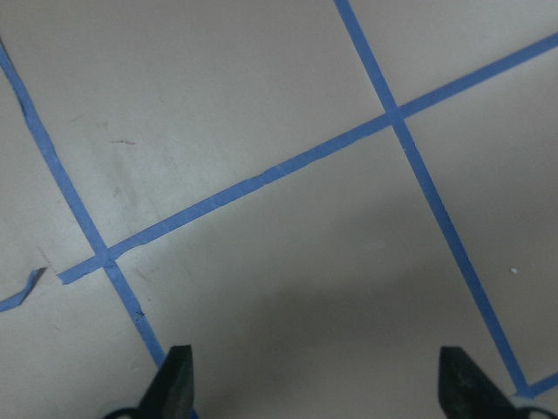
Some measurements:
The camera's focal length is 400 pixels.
Measure how far pixel (166, 335) and pixel (76, 266) are from each other. (Unit: millimeters) No need to be exact.
85

Distance, pixel (334, 343) to pixel (506, 34) (millimeters)? No need to be exact.
266

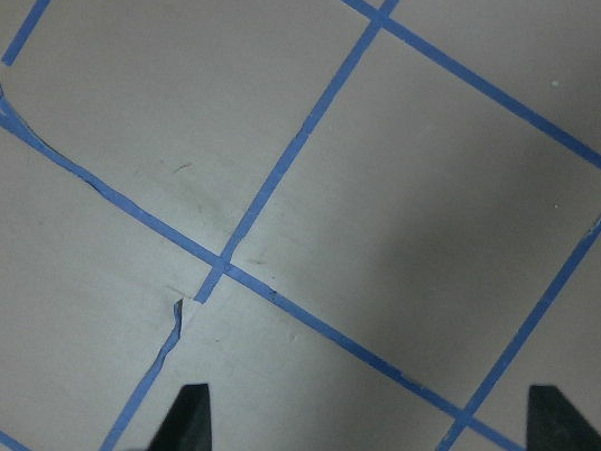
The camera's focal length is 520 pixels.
Measure how far pixel (551, 189) and pixel (311, 348) are from each other. (Unit: millimeters) No need to be exact.
237

Distance, pixel (216, 392) to pixel (18, 449) (millimeters)? No need to be exact.
187

